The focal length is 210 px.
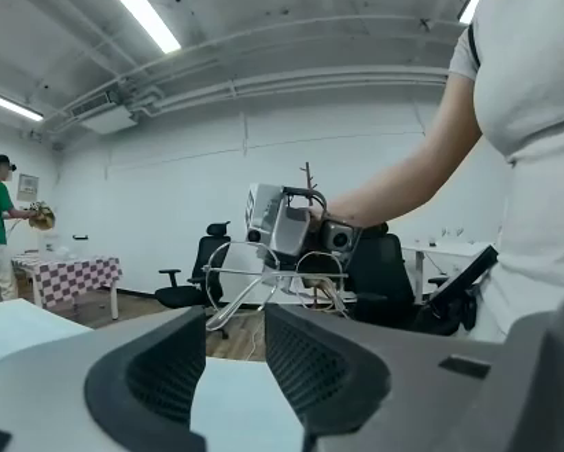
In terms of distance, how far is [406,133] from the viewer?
108.60 inches

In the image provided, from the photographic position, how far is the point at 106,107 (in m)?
2.07

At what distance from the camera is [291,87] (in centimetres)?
246.0

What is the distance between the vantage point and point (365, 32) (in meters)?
2.12

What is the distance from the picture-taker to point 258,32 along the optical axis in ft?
6.70

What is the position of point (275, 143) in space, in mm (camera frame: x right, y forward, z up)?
(-67, 2794, 1151)

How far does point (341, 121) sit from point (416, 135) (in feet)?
3.77

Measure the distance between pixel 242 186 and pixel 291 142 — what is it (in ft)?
3.04

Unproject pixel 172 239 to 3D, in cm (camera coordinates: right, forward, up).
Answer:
(-157.4, 273.1, -22.5)

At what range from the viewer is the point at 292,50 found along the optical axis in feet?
8.00

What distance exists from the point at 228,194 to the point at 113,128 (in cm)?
243.7

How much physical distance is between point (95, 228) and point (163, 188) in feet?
5.29

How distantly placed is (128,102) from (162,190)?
1.49 metres

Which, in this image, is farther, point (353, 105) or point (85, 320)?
point (353, 105)

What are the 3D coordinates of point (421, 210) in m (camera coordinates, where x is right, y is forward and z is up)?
(1.852, 2.614, 0.165)

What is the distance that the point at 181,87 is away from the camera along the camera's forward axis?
8.396 ft

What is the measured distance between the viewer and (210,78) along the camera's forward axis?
2.58 metres

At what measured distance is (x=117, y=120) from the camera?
2354 millimetres

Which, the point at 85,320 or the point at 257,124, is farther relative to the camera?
the point at 257,124

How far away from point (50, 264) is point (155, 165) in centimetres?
218.7
